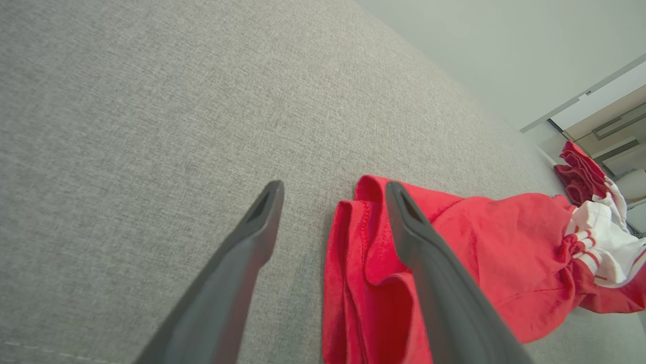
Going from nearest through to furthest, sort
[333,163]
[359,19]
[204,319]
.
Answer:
1. [204,319]
2. [333,163]
3. [359,19]

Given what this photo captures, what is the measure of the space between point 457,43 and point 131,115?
0.74m

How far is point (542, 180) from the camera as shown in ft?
1.25

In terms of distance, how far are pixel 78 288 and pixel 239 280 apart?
8.9 centimetres

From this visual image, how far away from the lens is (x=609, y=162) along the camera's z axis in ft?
9.30

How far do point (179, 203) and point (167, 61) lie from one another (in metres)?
0.09

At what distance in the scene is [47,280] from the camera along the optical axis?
99 millimetres

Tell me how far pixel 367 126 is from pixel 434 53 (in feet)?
1.98

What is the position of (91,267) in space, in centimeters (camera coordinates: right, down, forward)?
(-9.9, 3.6, 10.5)

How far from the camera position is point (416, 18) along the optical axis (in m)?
0.59

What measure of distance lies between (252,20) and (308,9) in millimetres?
81

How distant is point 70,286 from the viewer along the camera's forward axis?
10.2 cm

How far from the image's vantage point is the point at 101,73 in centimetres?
12.4

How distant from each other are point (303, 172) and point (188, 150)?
0.213 ft

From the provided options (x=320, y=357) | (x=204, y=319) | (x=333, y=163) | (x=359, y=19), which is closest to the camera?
(x=204, y=319)

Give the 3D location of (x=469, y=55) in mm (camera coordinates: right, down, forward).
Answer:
(390, -335, 650)

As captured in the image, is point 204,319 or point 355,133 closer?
point 204,319

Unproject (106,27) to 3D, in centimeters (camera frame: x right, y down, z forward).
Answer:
(-12.0, -8.6, 13.3)

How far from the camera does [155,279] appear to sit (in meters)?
0.12

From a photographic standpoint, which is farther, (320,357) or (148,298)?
(320,357)

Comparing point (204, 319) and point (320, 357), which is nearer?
point (204, 319)

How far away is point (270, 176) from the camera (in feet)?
0.49

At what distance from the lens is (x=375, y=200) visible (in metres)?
0.17
